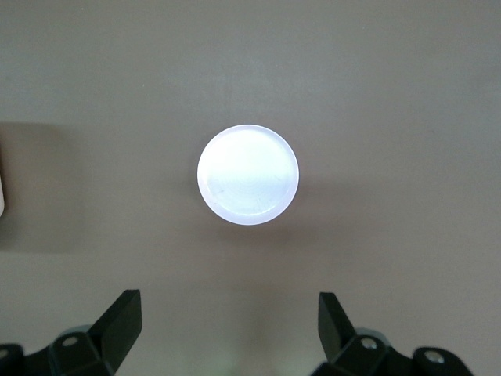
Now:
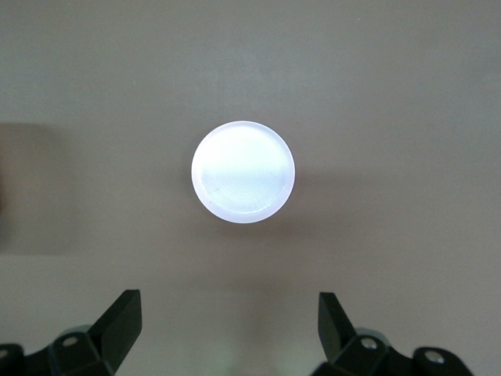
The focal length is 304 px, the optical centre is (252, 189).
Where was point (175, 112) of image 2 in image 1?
[183, 115]
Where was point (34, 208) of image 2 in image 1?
[41, 207]
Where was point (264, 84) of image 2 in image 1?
[270, 90]
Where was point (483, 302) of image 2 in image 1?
[483, 308]
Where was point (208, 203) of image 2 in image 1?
[213, 204]
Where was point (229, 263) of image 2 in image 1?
[232, 264]
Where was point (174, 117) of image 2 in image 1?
[181, 119]
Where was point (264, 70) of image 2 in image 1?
[271, 76]
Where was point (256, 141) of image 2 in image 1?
[261, 144]
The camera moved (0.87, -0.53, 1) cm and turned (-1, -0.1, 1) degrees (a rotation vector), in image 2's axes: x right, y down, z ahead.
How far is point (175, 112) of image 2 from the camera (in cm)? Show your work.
Match in image 1: (183, 115)
Lens distortion: small
With the camera's turn undone = (183, 115) rotated by (1, 0.1, -1) degrees = (182, 111)
Shift in x = 182 - 175 = 7 px, too small to triangulate
Estimated depth ~ 54.1 cm
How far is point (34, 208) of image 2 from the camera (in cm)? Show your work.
Match in image 1: (41, 207)
Lens distortion: small
With the camera's turn undone = (41, 207) rotated by (1, 0.1, -1) degrees = (42, 205)
Shift in x = 42 - 34 = 8 px, too small to triangulate
Estimated depth ~ 58.7 cm
